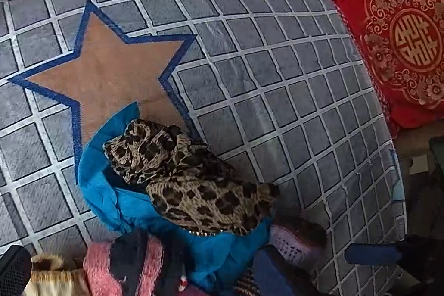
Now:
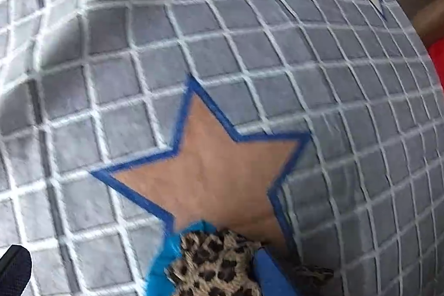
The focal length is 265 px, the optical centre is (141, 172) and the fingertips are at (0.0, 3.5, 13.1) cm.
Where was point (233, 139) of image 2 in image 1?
[124, 42]
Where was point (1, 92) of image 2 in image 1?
out of view
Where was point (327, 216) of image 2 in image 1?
[218, 98]
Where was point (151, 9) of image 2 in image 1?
out of view
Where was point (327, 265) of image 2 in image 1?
[227, 139]
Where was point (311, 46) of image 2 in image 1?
out of view
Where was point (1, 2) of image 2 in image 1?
out of view
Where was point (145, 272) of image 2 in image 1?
[60, 153]
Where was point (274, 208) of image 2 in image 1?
[166, 90]
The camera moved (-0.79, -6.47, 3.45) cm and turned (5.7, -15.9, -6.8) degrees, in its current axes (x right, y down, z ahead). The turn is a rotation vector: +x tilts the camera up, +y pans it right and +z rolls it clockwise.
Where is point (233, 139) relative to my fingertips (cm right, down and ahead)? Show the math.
In image 1: (124, 42)
Lens distortion: too large to triangulate
Estimated depth ≈ 17.6 cm
Right of the camera ≈ 6.4 cm
Down from the camera ≈ -2.2 cm
From the fingertips = (right, down, depth) - fingertips = (6.4, -2.2, 17.6) - (0.0, 3.5, 13.1) = (6.4, -5.7, 4.5) cm
Between the fingers? no
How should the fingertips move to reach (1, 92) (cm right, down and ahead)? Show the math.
In image 1: out of view, so can't triangulate
Estimated depth ≈ 16.7 cm
Right of the camera ≈ -10.1 cm
Down from the camera ≈ -5.7 cm
From the fingertips = (right, down, depth) - fingertips = (-10.1, -5.7, 16.7) - (0.0, 3.5, 13.1) = (-10.1, -9.2, 3.6) cm
Between the fingers? no
